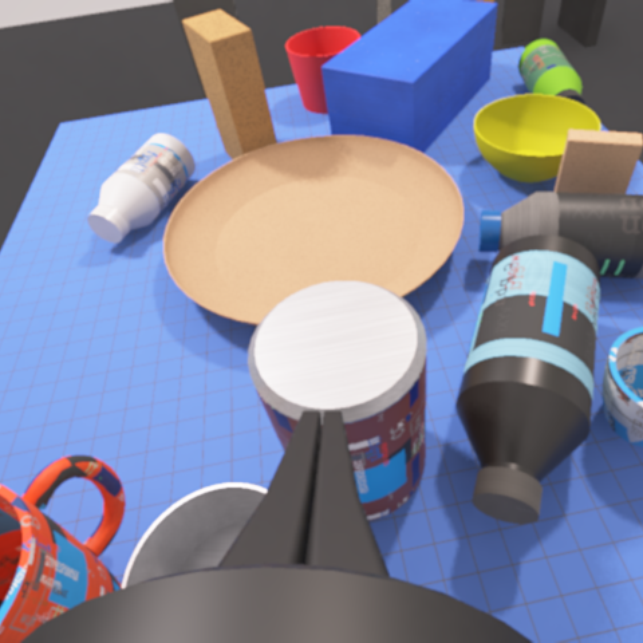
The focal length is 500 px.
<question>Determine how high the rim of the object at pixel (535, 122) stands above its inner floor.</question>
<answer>4 centimeters.</answer>
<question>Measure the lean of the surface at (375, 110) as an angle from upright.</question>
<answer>0°.</answer>
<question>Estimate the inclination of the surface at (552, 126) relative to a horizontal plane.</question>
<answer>56°.</answer>
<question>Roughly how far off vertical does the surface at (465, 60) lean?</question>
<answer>0°.</answer>
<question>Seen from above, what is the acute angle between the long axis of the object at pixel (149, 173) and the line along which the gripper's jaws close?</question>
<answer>73°.</answer>
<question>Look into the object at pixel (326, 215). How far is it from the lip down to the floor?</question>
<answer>2 centimeters.</answer>
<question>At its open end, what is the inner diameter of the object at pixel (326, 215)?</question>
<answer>23 centimeters.</answer>
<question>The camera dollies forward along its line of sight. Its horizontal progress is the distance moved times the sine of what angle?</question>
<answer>42°.</answer>
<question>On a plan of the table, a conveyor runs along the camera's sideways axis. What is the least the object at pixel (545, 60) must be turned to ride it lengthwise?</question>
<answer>88°.</answer>
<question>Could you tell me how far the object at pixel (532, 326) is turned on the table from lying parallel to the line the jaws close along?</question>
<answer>71°.</answer>
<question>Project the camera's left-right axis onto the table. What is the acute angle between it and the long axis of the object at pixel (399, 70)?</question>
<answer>56°.</answer>
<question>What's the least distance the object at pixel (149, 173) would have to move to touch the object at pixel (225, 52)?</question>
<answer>4 centimeters.</answer>
